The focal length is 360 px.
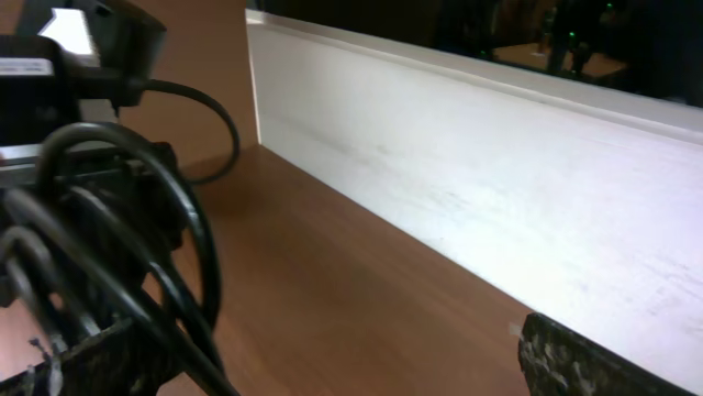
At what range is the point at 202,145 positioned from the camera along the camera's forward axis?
103.2cm

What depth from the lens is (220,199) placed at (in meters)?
0.90

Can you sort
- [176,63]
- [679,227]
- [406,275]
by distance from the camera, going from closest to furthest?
[679,227] < [406,275] < [176,63]

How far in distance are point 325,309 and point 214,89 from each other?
694 millimetres

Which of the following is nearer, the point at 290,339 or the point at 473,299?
the point at 290,339

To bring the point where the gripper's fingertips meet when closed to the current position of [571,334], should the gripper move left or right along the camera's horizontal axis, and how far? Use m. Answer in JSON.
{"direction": "right", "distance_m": 0.049}

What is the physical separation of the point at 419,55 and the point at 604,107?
0.32 meters

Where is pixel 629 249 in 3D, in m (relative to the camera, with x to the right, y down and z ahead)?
(0.412, 0.075, 0.517)

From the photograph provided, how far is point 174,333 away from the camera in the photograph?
90mm

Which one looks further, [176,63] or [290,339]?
[176,63]

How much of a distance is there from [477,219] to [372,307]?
0.26m

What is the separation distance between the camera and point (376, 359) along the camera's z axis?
1.852ft

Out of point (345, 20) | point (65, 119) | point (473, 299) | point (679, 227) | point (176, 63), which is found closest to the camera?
point (65, 119)

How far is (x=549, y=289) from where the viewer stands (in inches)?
24.78

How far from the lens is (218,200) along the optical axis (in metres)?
0.90

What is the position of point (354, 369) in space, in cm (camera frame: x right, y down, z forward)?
(0.9, 26.4, 54.8)

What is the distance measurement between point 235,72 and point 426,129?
0.61 metres

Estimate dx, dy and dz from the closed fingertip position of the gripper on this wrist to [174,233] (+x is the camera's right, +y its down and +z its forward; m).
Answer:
(-0.115, -0.011, 0.139)

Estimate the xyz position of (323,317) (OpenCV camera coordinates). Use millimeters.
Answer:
(-44, 210, 625)

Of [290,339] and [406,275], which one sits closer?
[290,339]

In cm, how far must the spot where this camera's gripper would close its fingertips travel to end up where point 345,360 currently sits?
51.5

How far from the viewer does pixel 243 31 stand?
3.214 ft

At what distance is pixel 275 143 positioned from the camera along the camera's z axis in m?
1.11

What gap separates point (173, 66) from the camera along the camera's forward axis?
88.5 centimetres

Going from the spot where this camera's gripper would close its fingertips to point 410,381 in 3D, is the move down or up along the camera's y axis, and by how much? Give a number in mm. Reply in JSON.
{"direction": "down", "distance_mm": 242}

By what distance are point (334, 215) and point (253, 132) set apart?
0.45m

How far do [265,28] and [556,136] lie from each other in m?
0.76
